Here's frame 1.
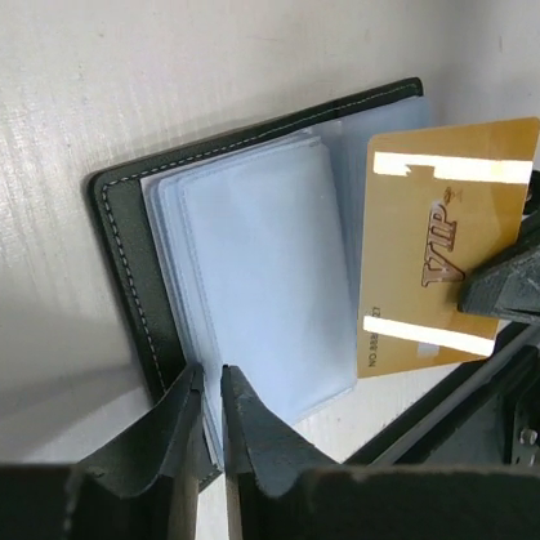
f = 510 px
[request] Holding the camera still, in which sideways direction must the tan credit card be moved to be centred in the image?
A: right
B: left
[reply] B: left
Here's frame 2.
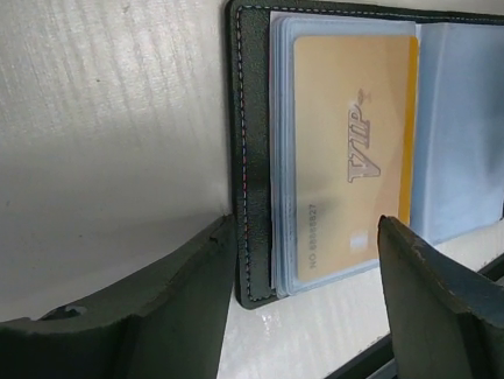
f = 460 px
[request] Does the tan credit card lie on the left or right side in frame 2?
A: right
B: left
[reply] A: right
